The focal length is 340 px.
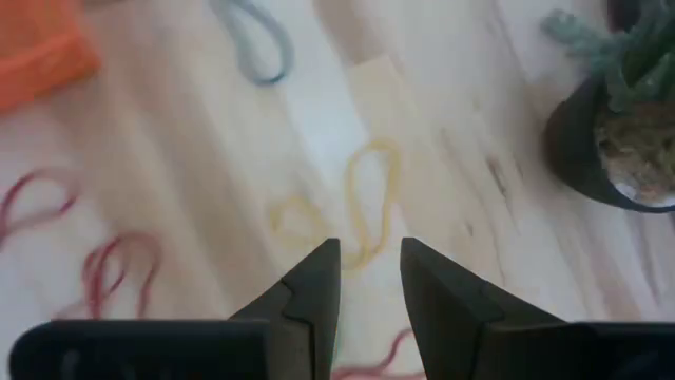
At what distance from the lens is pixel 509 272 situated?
0.257m

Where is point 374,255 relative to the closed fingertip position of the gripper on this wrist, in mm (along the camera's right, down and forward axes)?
(13, 26, 126)

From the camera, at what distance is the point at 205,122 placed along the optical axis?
0.695ft

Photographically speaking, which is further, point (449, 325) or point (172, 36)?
point (172, 36)

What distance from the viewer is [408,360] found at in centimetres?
24.2

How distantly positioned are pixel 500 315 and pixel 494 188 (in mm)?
212

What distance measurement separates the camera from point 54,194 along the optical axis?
0.643 feet

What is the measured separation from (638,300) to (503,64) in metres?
0.226

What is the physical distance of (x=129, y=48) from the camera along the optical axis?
0.202 m

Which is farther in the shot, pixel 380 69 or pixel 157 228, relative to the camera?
pixel 380 69

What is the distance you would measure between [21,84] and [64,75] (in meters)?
0.019

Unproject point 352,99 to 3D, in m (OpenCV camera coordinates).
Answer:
(0.008, -0.062, 0.230)

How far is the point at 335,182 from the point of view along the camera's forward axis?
0.229 metres

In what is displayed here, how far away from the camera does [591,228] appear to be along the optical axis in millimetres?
270

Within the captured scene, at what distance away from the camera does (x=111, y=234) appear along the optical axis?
203mm

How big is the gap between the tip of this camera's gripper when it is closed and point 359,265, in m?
0.128

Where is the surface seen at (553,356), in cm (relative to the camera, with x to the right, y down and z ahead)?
(2.6, 2.0, 4.2)

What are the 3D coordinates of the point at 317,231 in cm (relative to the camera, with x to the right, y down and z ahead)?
(-1.5, 2.7, 22.7)

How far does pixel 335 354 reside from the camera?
23.2cm

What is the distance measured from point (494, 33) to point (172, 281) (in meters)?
0.280

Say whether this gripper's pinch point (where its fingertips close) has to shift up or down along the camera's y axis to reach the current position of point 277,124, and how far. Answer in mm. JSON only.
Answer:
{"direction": "up", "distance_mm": 62}

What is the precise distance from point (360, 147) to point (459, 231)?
0.095 meters

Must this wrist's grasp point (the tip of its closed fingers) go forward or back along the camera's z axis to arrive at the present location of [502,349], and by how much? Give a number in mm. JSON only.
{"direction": "back", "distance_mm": 57}

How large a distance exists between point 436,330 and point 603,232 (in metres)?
0.273

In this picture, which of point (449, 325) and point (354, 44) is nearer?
point (449, 325)
